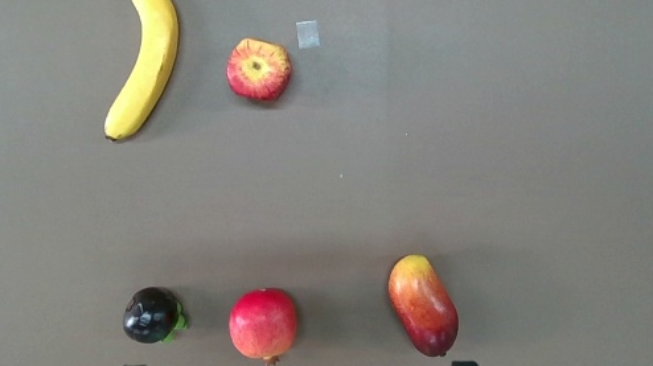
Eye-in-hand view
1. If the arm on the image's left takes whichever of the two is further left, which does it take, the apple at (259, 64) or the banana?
The banana.
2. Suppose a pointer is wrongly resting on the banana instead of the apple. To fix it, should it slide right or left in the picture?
Right.
